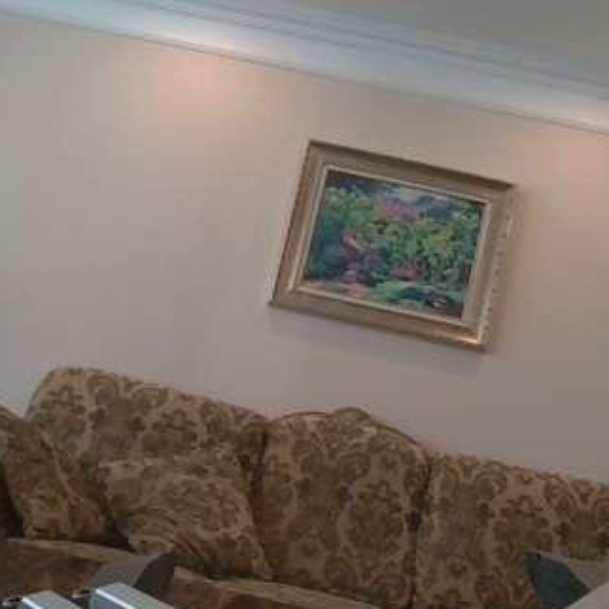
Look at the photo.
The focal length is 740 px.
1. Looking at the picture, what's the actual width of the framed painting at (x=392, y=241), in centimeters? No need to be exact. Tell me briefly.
For the framed painting at (x=392, y=241), the width is 77 cm.
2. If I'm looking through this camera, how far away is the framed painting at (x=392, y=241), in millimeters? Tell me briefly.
The framed painting at (x=392, y=241) is at a depth of 2627 mm.
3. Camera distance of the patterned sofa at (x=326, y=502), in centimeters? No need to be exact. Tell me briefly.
Relative to the camera, the patterned sofa at (x=326, y=502) sits at a depth of 219 cm.
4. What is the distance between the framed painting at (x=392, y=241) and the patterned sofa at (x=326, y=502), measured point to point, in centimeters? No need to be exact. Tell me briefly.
distance from the framed painting at (x=392, y=241) to the patterned sofa at (x=326, y=502) is roughly 100 cm
